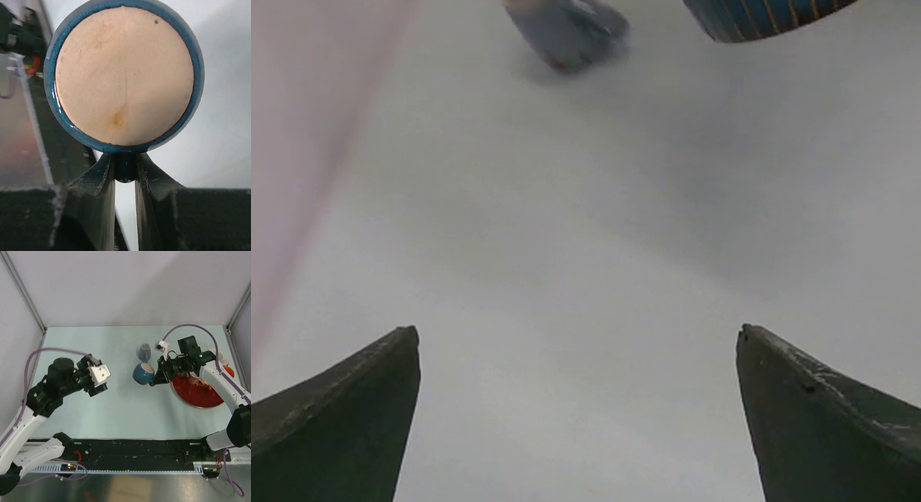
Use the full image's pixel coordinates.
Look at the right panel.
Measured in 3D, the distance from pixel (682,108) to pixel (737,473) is 27 cm.
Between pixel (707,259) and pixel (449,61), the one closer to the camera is pixel (707,259).
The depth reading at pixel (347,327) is 59 cm.
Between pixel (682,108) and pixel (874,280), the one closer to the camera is pixel (874,280).
